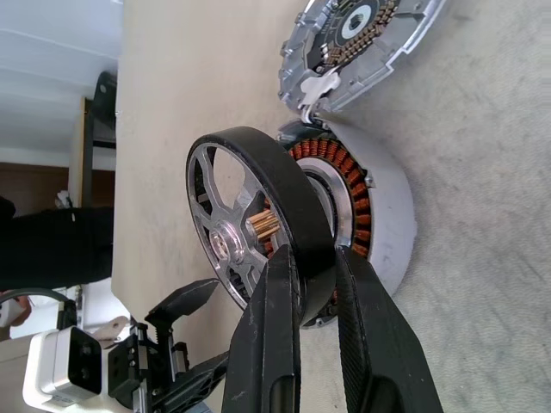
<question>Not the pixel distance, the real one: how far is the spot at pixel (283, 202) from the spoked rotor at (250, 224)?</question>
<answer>Roughly 0.037 m in a straight line.</answer>
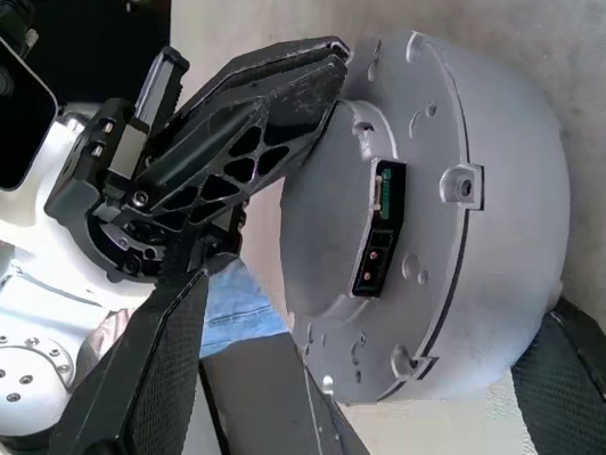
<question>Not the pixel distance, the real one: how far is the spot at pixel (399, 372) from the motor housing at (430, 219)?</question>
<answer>Roughly 0.027 m in a straight line.</answer>
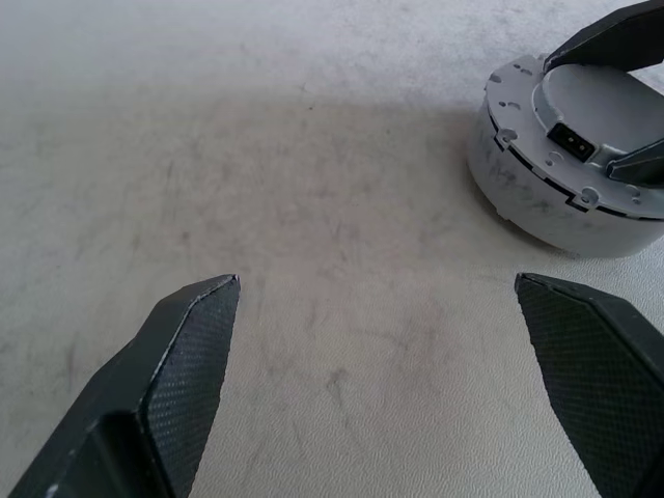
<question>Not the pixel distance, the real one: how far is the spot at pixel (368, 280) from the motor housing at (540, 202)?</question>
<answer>Roughly 0.068 m in a straight line.</answer>
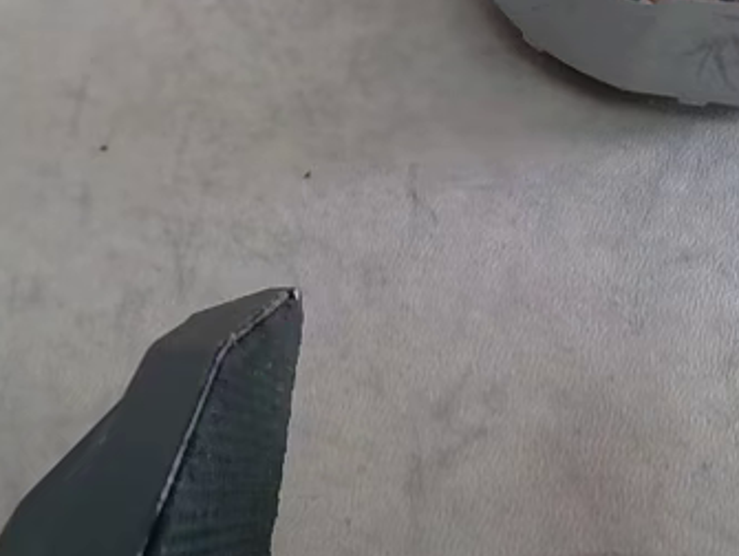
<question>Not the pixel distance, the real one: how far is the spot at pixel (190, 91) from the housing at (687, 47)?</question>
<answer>Roughly 0.090 m in a straight line.</answer>
